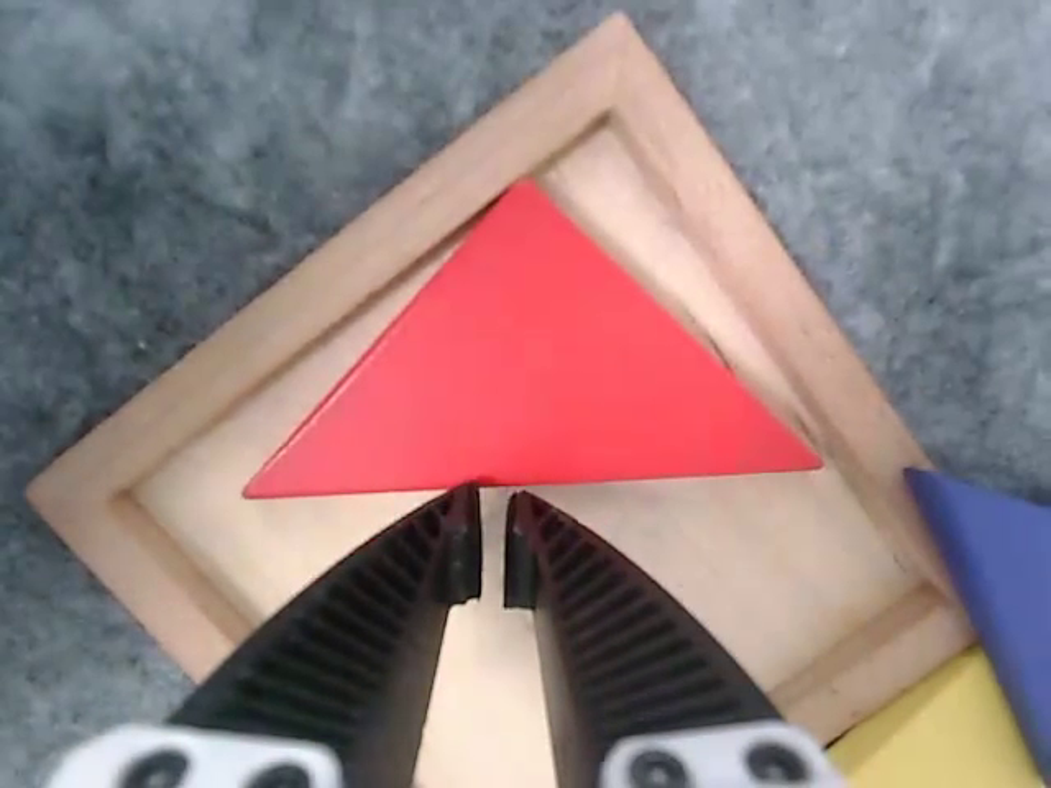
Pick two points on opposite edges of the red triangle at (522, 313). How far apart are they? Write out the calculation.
Actual size ≈ 5.0 cm
Opposite edges: (516, 185), (531, 485)
Size in pixels = √((531 - 516)² + (485 - 185)²) = 300 px
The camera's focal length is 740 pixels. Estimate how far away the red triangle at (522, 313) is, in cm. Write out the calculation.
Distance = focal length · actual size / size in pixels = 740 · 5.0 / 300 = 12.3 cm
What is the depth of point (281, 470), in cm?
12.6
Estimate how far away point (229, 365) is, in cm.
12.3
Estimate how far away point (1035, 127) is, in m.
0.125
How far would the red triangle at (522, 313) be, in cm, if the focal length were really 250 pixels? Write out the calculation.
Distance = focal length · actual size / size in pixels = 250 · 5.0 / 300 = 4.2 cm
